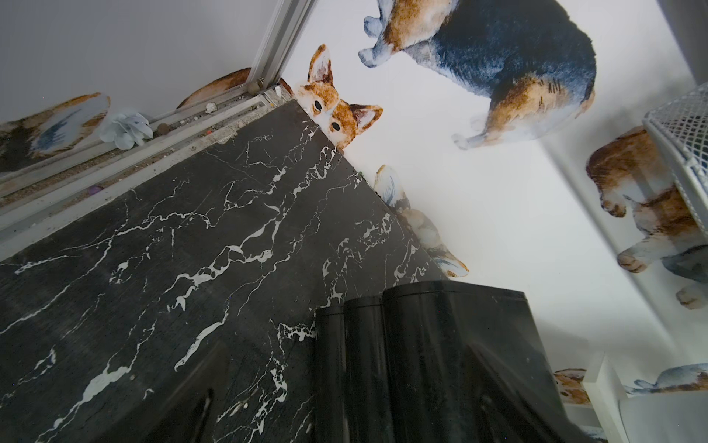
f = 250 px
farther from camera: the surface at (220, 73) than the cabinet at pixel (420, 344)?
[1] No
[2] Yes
2
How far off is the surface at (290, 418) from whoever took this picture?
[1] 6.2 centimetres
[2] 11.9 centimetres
1
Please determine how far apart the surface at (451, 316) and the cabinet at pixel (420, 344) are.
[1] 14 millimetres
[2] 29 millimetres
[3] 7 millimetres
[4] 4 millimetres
2
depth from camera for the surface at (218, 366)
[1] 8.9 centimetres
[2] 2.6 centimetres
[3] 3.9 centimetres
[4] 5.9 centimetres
1
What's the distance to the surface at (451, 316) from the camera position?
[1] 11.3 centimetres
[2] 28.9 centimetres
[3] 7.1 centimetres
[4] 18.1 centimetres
4
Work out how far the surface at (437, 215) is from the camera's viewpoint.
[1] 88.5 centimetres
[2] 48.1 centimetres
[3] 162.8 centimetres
2
